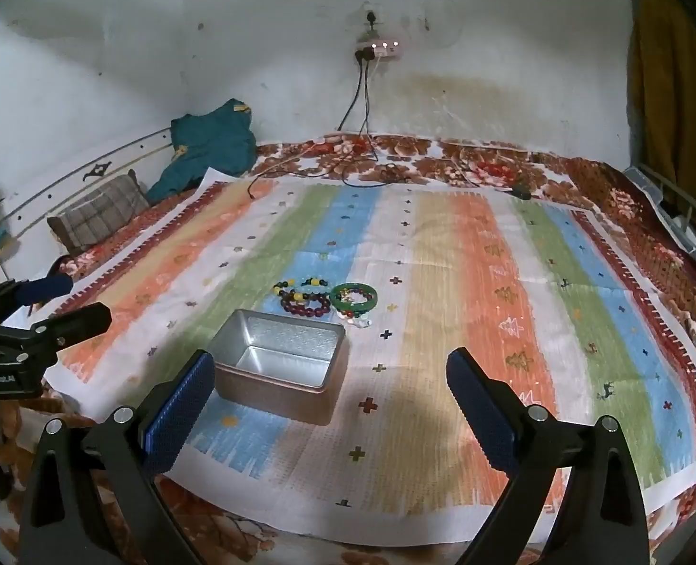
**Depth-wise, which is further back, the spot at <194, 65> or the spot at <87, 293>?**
I'd go with the spot at <194, 65>.

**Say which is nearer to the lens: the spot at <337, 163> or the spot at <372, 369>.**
That's the spot at <372, 369>.

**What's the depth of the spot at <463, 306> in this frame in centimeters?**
Roughly 42.2 cm.

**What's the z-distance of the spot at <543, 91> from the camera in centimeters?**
Somewhere near 75.7 cm.

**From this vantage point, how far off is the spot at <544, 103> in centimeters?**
About 78.7 cm.

